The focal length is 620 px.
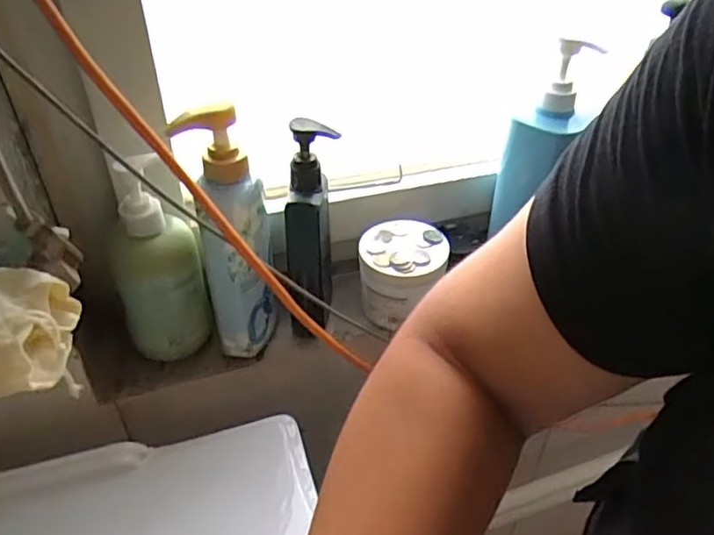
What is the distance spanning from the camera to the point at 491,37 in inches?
19.52

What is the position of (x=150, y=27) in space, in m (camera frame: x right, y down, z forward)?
(-0.143, -0.167, 0.445)

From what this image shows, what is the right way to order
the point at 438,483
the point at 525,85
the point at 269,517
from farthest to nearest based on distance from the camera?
the point at 525,85
the point at 269,517
the point at 438,483

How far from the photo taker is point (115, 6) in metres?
0.466

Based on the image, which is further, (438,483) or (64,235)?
(64,235)

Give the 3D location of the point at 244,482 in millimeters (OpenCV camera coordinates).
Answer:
(-89, 172, 505)

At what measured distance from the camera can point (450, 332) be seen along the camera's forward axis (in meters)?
0.295

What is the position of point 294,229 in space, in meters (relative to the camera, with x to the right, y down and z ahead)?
(-0.053, -0.033, 0.542)

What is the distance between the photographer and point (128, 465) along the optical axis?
0.507 m

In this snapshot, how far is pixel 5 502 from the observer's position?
0.478 m

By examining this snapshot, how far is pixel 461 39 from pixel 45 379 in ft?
1.205

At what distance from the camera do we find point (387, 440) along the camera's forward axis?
288mm

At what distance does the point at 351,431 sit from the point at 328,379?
0.284m

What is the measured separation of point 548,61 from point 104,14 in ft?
1.219

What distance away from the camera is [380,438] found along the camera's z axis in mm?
291

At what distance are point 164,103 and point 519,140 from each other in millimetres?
308

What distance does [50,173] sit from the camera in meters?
0.504

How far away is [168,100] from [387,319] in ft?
0.894

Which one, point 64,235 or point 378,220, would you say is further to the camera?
point 378,220

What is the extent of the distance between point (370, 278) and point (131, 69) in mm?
259

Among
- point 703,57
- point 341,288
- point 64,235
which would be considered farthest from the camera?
point 341,288

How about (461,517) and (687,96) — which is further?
(461,517)

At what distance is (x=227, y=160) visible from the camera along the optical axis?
474 mm
